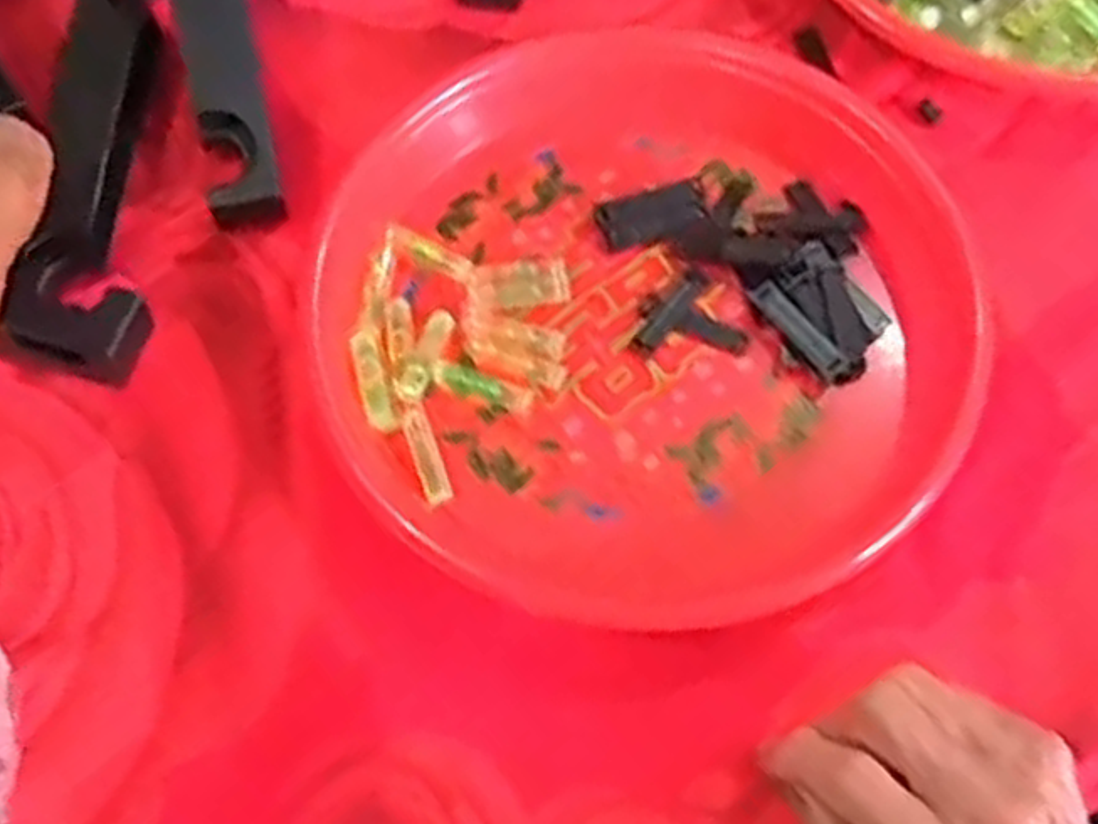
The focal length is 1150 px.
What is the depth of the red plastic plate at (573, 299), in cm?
44.6
